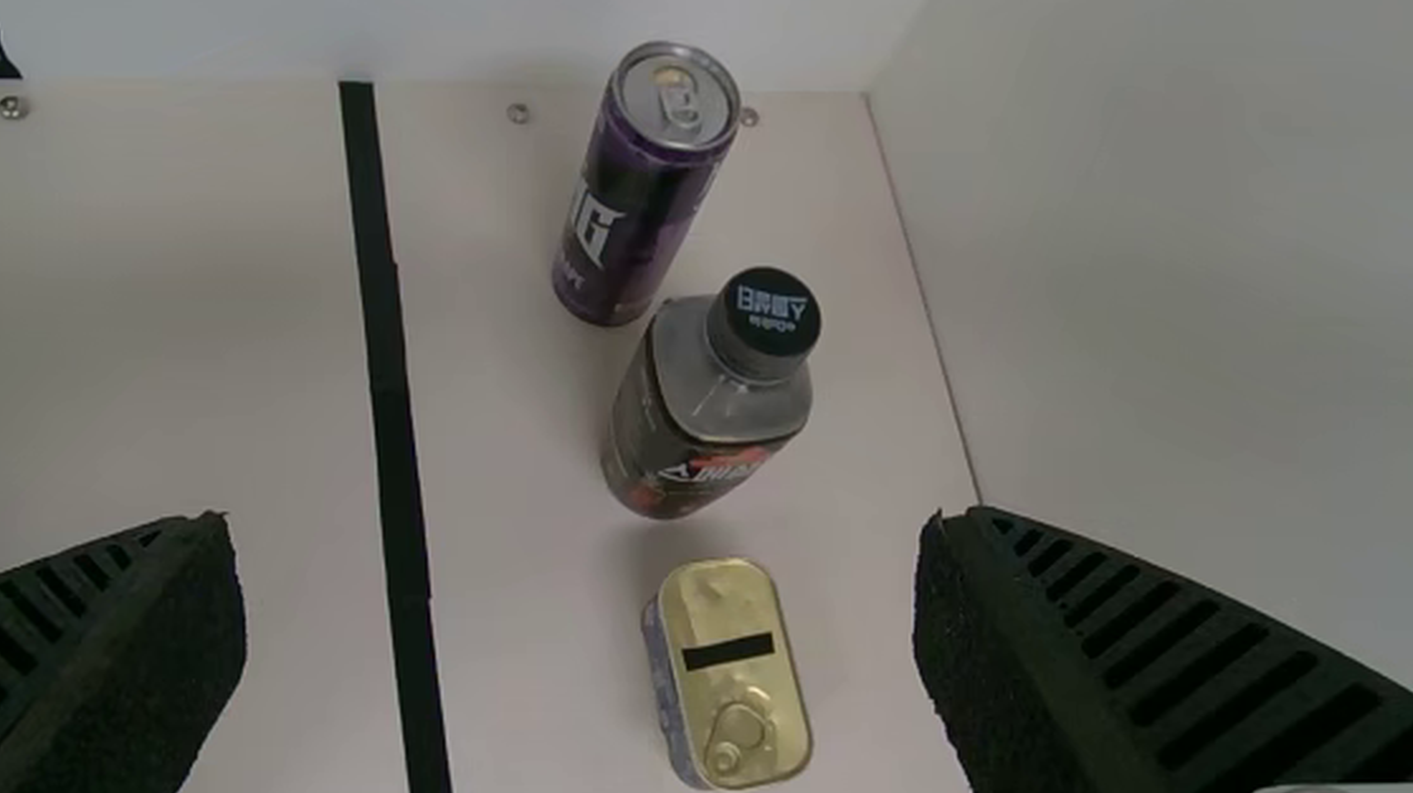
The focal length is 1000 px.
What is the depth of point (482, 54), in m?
0.548
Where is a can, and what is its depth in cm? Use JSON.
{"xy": [667, 115], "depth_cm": 40.1}
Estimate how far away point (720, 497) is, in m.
0.481
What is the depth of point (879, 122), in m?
0.626
